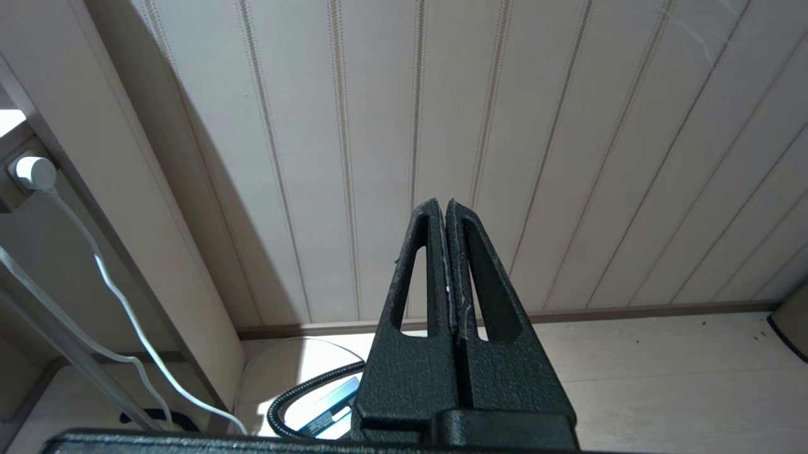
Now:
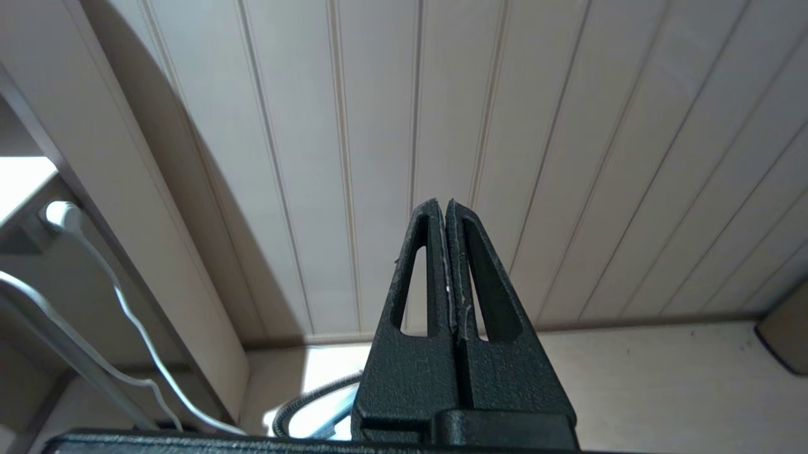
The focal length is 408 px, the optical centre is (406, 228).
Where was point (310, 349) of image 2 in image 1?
[308, 338]
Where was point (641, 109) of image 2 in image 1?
[655, 78]
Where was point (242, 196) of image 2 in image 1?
[235, 172]
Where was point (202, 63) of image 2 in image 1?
[193, 24]
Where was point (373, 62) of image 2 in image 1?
[373, 24]
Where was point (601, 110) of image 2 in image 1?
[613, 80]
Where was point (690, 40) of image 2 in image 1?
[709, 1]
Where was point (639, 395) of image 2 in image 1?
[649, 386]
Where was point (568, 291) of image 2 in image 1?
[575, 278]
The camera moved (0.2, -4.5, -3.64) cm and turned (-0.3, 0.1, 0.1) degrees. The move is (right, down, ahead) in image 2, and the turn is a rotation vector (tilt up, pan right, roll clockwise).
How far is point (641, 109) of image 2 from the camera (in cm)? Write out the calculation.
In image 1: (655, 78)
Lens distortion: small
Corrected for the turn = (655, 78) rotated by (0.3, -0.1, -0.1) degrees = (654, 75)
Disparity in y = 75 - 109 = -34 px
Pixels from centre = 75 - 228 = -153 px
Depth = (focal length · move down - pixels from centre · move ahead) / disparity = (408 · (-4.5) - (-153) · (-3.64)) / (-34) = (-1836 - 556.92) / (-34) = -2392.92 / (-34) = 70.4 cm
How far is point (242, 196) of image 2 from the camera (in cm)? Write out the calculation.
In image 1: (235, 172)
Lens distortion: small
Corrected for the turn = (235, 172) rotated by (0.3, -0.1, -0.1) degrees = (234, 170)
Disparity in y = 170 - 196 = -26 px
Pixels from centre = 170 - 228 = -58 px
Depth = (focal length · move down - pixels from centre · move ahead) / disparity = (408 · (-4.5) - (-58) · (-3.64)) / (-26) = (-1836 - 211.12) / (-26) = -2047.12 / (-26) = 78.7 cm
